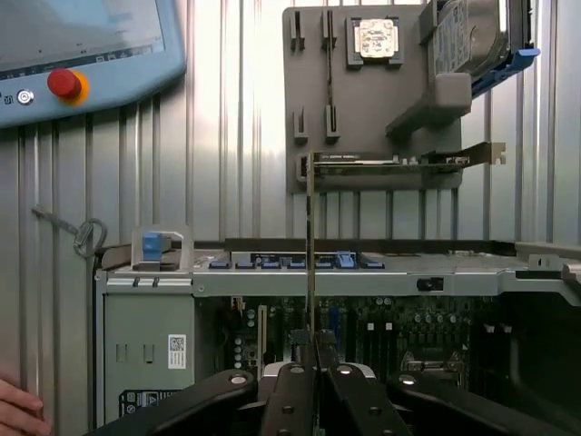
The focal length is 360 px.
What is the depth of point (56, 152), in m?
0.417
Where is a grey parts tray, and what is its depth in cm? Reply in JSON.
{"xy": [351, 104], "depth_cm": 41.6}
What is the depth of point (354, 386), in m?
0.095
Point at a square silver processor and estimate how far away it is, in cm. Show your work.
Position in the image: (378, 41)
Edges: (355, 38), (398, 38)
Apparent span = 398 − 355 = 43 px
Actual span ≈ 4.9 cm
Depth = focal length × actual span / apparent span = 360 × 4.9 / 43 = 41.0 cm
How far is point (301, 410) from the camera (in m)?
0.083
